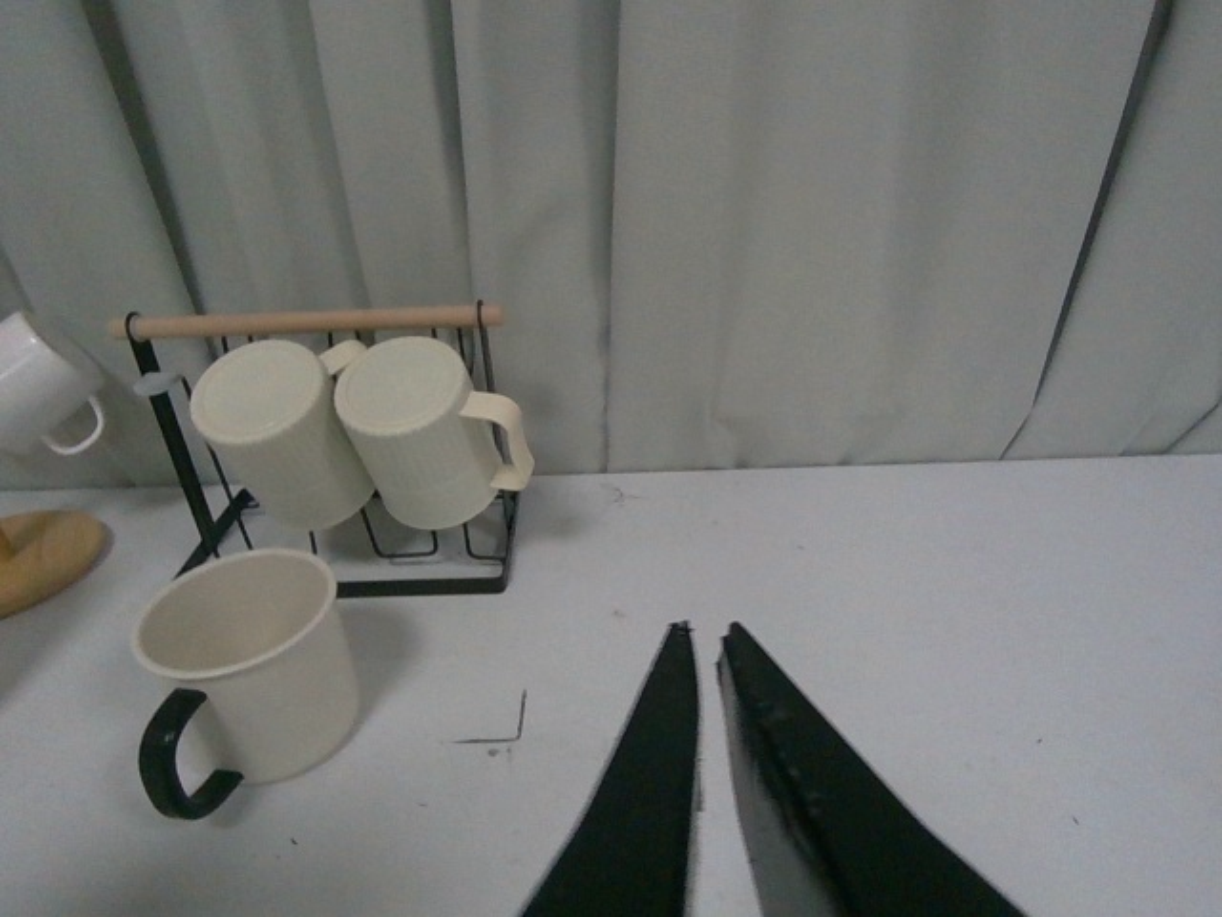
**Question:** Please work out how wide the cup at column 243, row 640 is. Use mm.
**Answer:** 83

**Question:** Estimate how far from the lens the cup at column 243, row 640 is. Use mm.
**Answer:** 421

